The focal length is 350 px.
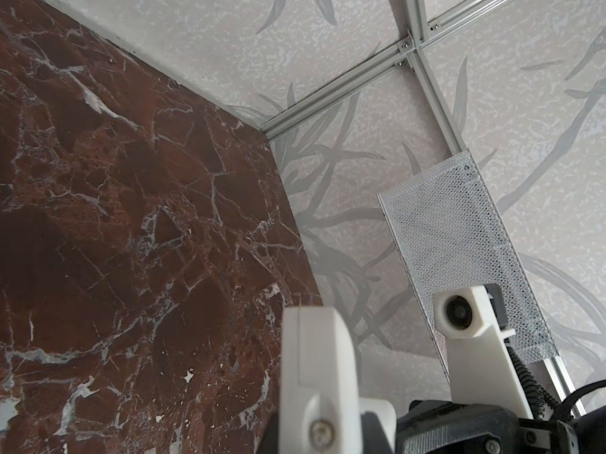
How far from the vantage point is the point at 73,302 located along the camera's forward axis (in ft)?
0.991

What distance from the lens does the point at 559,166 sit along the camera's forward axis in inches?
24.85

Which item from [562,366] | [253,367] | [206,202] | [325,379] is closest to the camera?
[325,379]

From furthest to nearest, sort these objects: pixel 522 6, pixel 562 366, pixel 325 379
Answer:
pixel 522 6 > pixel 562 366 > pixel 325 379

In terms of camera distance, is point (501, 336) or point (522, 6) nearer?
point (501, 336)

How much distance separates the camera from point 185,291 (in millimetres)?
416

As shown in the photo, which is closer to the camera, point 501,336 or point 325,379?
point 325,379

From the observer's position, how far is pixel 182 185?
483 millimetres

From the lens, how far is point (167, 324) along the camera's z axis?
1.231 ft

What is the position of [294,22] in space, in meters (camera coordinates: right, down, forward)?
(-0.013, -0.324, 0.610)

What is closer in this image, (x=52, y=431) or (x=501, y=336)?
(x=501, y=336)

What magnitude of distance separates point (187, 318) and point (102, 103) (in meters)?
0.243

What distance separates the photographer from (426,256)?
2.267 feet

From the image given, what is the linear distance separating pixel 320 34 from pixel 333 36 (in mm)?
30

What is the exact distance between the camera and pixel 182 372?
36.6 centimetres

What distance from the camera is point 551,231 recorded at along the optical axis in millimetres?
631

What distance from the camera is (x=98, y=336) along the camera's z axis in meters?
0.309

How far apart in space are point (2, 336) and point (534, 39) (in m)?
0.868

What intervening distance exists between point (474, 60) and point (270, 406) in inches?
27.65

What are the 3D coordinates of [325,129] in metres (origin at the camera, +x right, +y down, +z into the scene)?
(0.056, -0.211, 0.825)

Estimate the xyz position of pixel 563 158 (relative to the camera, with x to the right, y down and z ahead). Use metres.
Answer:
(0.488, -0.119, 0.630)

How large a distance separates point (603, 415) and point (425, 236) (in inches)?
19.05

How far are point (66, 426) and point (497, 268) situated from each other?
25.65 inches
